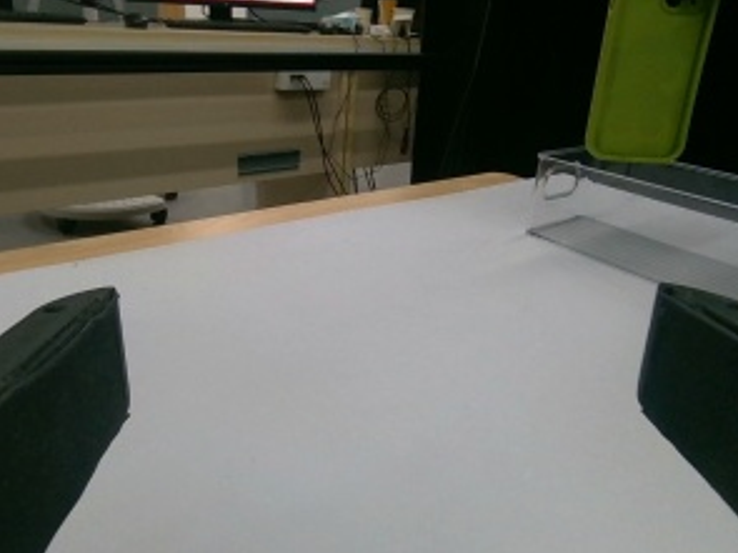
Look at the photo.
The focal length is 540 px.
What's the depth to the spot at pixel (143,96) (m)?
Approx. 1.32 m.
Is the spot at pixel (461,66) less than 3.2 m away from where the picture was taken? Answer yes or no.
Yes.
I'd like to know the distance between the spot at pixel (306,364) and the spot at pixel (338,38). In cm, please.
Approx. 140 cm.
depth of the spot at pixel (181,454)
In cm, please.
Approx. 23 cm.
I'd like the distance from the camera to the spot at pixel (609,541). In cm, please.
Approx. 21 cm.
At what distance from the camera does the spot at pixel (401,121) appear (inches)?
Approx. 71 in.
